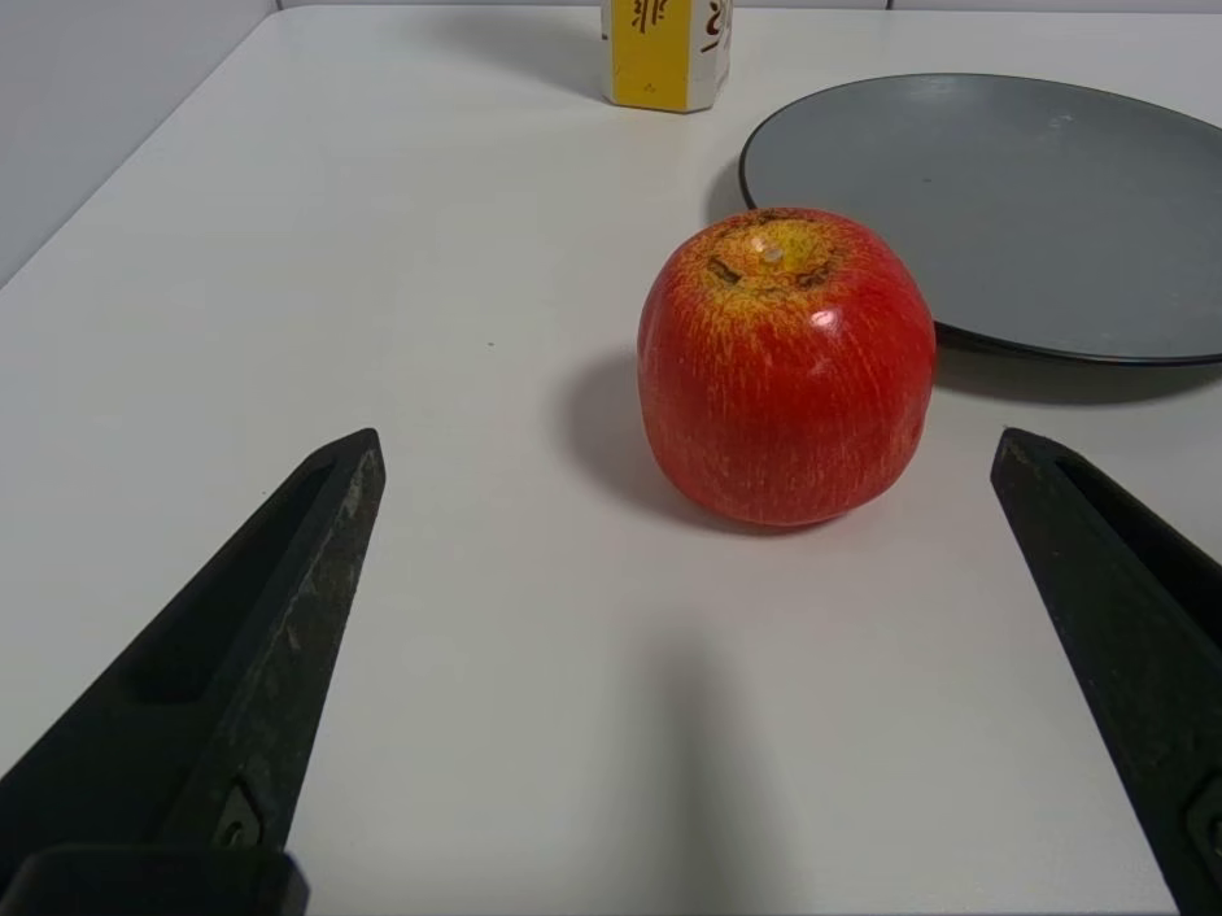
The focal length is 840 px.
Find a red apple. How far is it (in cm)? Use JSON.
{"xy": [784, 332], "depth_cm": 18.7}
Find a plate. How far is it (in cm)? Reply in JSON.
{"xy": [1107, 235], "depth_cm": 32.6}
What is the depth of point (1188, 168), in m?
0.351
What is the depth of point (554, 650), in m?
0.204
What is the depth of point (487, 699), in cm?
19.5
